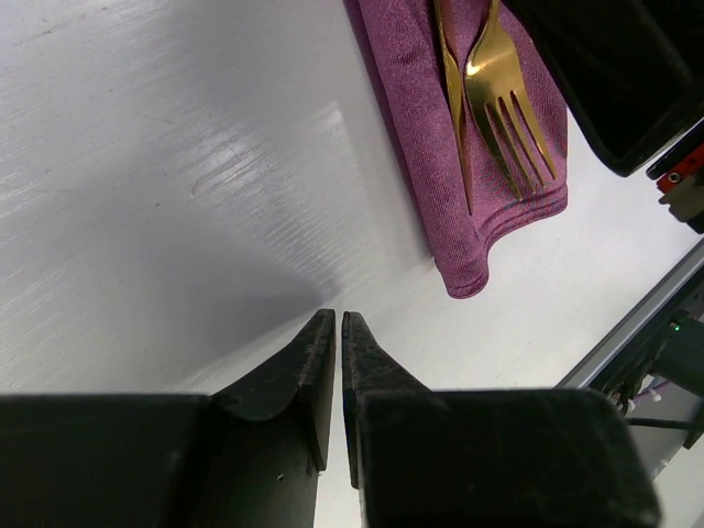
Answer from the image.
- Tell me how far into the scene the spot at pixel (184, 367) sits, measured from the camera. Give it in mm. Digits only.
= 137
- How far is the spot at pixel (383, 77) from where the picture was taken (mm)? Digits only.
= 130
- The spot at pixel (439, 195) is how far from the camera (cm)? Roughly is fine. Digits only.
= 15
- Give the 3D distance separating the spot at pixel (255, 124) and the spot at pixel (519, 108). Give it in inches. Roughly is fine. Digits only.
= 4
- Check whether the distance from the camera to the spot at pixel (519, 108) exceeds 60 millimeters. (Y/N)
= Y.
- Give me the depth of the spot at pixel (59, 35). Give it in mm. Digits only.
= 88
